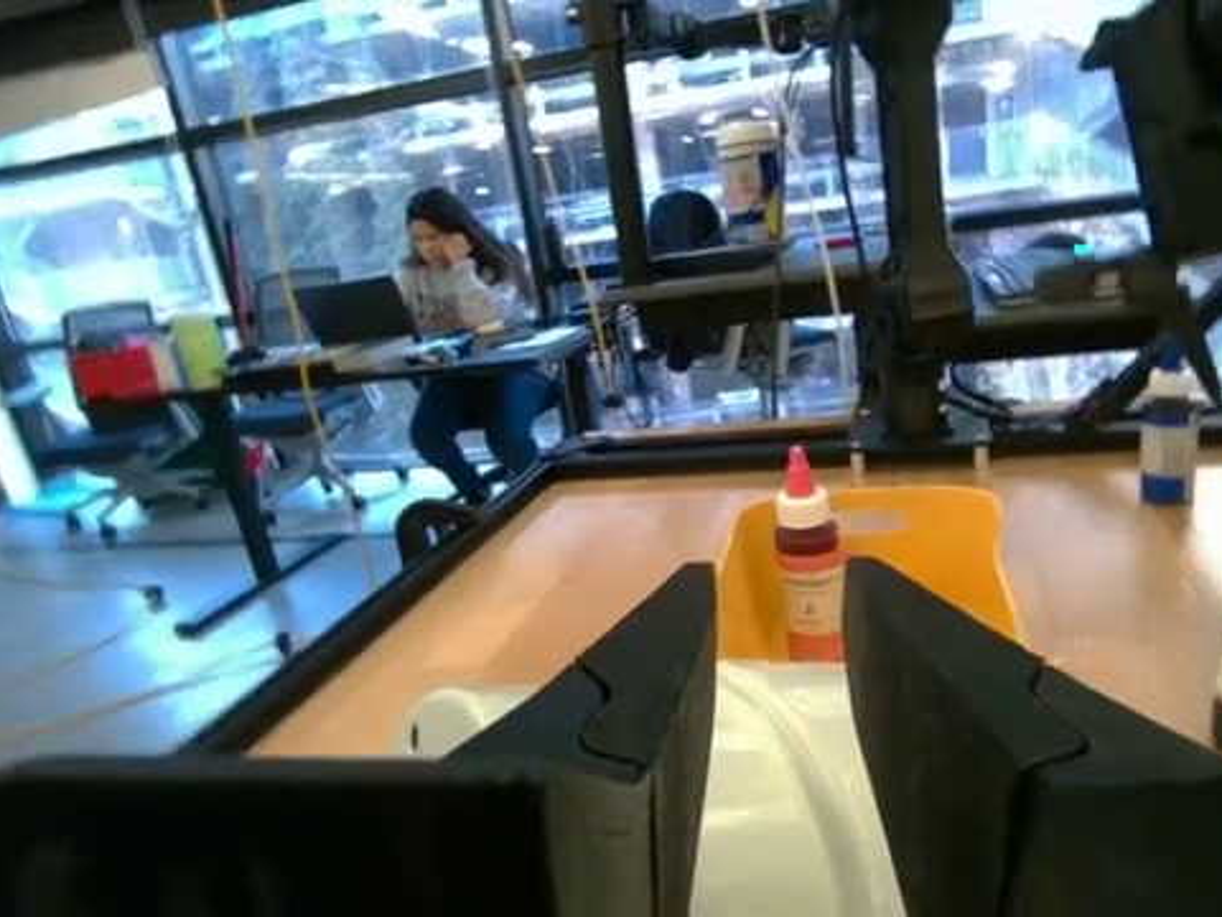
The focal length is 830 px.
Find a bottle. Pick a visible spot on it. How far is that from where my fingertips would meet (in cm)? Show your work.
Where the fingertips would meet: at (771, 610), depth ≈ 11.0 cm
Bottle: at (808, 533), depth ≈ 44.6 cm
Ahead = object depth − fingertip depth = 44.6 − 11.0 = 33.6 cm
Right of the fingertips ≈ 5.1 cm
Down from the fingertips ≈ 1.7 cm
Straight-line distance = √(ahead² + right² + down²) = √(33.6² + 5.1² + 1.7²) = 34.0 cm
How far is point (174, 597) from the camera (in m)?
2.887
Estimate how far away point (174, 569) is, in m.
3.125
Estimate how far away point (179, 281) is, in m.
3.737
